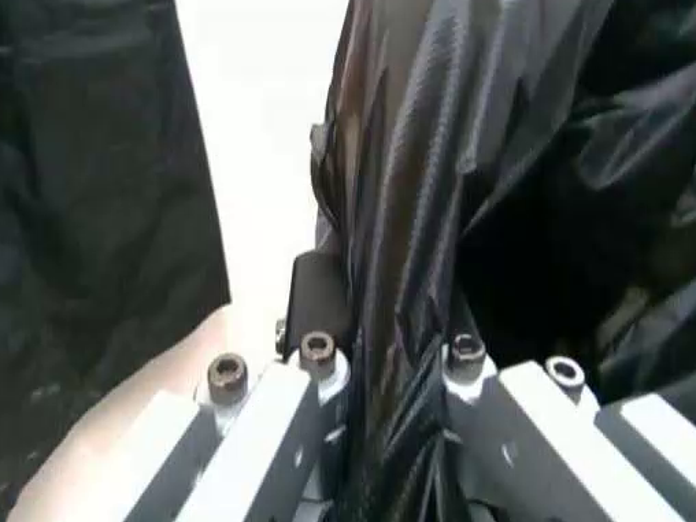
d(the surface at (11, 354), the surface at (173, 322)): 13 centimeters
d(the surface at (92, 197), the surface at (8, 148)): 6 centimeters
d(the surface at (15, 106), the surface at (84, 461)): 22 centimeters
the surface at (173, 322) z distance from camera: 39 centimeters
